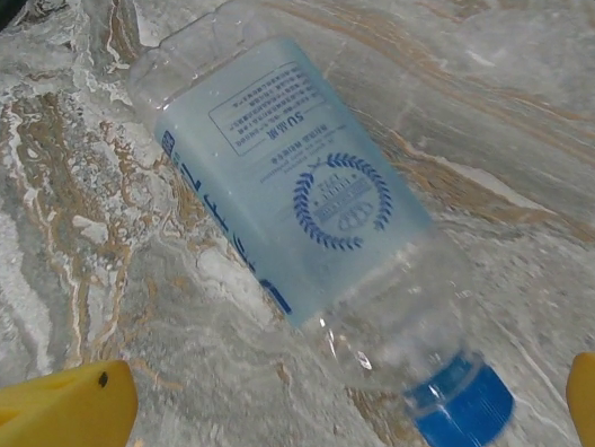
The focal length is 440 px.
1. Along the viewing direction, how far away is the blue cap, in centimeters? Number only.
14
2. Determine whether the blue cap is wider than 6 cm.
Nope
